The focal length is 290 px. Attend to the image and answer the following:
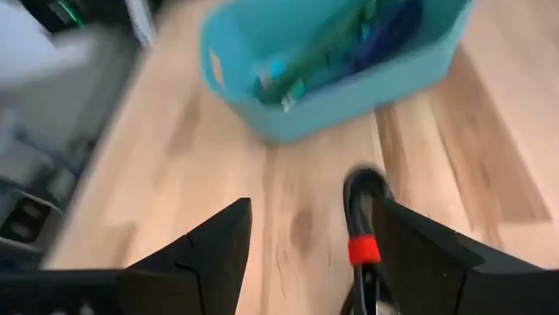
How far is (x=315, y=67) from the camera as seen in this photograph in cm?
26.9

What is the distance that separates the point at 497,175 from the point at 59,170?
0.421 metres

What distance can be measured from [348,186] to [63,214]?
294 millimetres

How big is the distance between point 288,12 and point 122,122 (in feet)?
0.790

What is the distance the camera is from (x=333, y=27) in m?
0.273

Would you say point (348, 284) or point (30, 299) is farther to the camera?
point (348, 284)

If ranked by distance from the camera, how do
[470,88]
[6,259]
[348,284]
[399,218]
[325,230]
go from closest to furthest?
[399,218] → [348,284] → [325,230] → [470,88] → [6,259]

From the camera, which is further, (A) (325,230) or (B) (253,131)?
(B) (253,131)

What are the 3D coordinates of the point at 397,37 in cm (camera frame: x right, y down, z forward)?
(10.4, -10.6, 25.0)

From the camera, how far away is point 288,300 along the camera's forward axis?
189mm

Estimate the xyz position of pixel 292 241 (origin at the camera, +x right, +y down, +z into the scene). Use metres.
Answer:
(0.010, 0.061, 0.208)

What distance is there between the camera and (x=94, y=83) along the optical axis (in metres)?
0.448

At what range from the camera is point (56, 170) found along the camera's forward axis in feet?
1.080

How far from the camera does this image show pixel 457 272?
0.059 meters

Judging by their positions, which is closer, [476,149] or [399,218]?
[399,218]

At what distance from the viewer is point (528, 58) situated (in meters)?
0.223

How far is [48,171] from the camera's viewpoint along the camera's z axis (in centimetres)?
32.0

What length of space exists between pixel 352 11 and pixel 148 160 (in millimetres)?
257

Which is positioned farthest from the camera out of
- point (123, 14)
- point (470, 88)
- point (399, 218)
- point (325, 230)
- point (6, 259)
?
point (123, 14)

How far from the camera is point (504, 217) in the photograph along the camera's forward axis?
171 millimetres

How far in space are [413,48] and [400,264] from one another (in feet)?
0.754

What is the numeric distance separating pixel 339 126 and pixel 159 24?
40.4cm

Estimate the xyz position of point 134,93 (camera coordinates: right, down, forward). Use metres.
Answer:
(-0.194, -0.086, 0.391)
